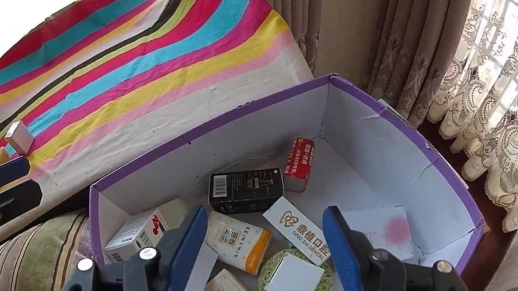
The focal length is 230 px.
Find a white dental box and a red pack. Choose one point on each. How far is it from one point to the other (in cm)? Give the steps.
White dental box: pixel (300, 230), depth: about 21.5 cm
Red pack: pixel (300, 164), depth: about 26.6 cm
Gap in the image plane: about 6.2 cm
Depth gap = 26.6 - 21.5 = 5.1 cm
Distance = sqrt(gap in the image plane^2 + depth gap^2) = sqrt(6.2^2 + 5.1^2) = 8.0 cm
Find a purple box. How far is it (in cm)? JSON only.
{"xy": [432, 157], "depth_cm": 18.5}
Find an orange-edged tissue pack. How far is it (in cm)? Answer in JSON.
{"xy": [240, 243], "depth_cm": 22.5}
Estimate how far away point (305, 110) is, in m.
0.276
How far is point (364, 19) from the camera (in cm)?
70.9
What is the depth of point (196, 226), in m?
0.099
